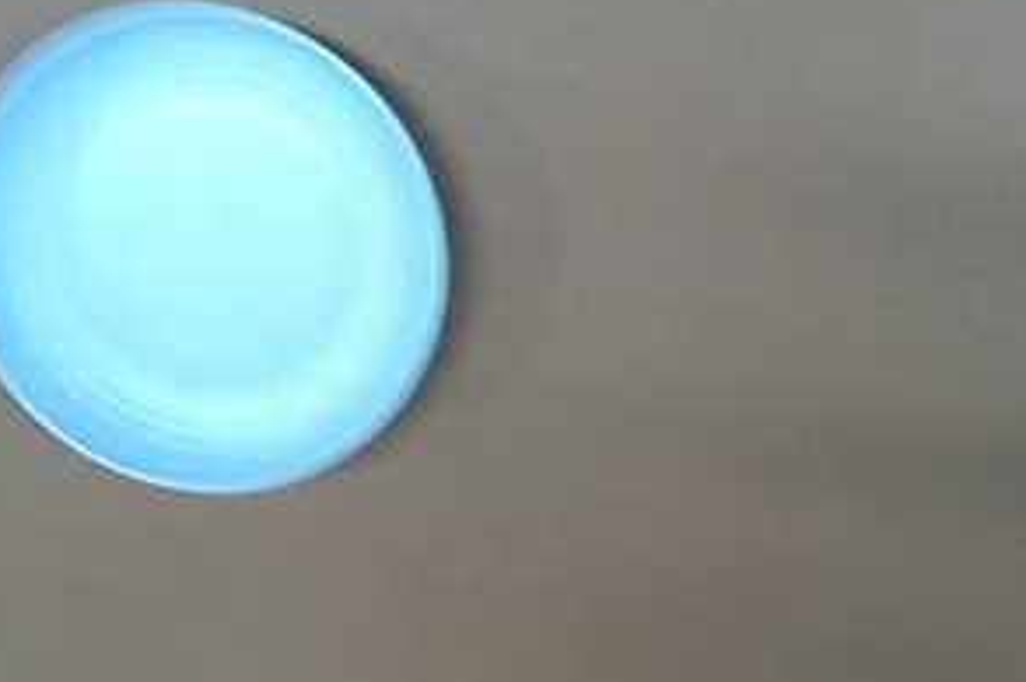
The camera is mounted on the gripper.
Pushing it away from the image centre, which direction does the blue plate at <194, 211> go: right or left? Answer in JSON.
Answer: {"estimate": "left"}
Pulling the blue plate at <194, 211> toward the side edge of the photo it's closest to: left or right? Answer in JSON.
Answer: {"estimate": "left"}
